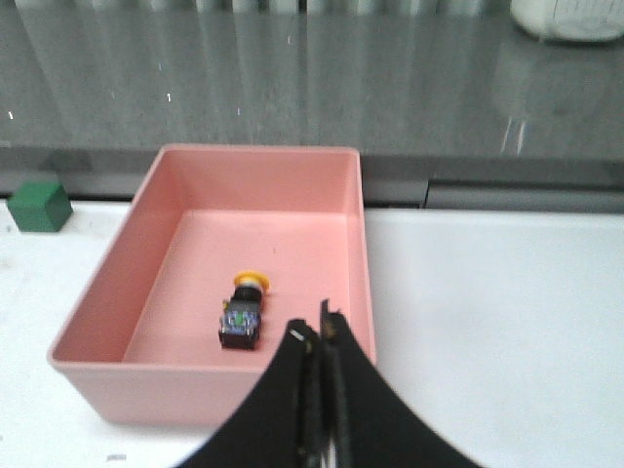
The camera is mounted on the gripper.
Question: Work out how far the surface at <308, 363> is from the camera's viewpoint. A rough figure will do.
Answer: 9 centimeters.

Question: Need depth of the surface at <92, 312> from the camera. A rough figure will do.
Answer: 41 centimeters.

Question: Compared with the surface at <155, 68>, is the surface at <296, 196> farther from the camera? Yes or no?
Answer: No.

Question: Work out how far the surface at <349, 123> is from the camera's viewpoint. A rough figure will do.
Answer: 66 centimeters.

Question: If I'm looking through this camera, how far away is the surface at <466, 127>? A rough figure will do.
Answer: 65 centimeters.

